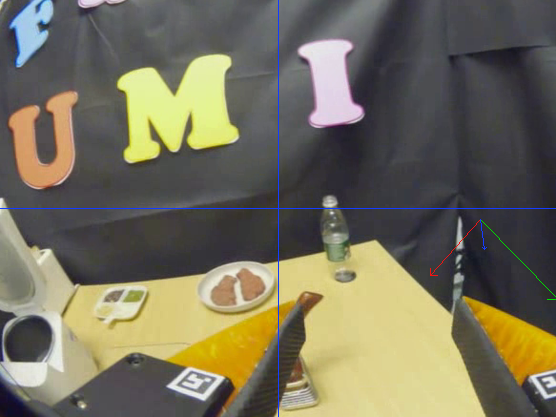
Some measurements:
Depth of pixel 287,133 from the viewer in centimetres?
87.2
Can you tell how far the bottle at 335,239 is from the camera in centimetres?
67.0
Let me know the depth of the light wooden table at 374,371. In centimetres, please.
41.4
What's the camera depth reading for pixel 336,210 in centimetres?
66.5
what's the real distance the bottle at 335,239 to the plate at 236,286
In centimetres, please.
28.4
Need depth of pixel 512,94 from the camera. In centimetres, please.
63.4
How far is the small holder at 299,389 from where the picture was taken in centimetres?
35.2
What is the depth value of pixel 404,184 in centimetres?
95.5
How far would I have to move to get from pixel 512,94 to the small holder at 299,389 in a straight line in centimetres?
96.2
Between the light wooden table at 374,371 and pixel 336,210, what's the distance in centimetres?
38.8
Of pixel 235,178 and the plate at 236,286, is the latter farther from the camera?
no
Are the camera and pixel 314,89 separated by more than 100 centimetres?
no
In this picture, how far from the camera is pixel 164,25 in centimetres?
75.6
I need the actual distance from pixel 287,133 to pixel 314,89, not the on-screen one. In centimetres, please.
16.9
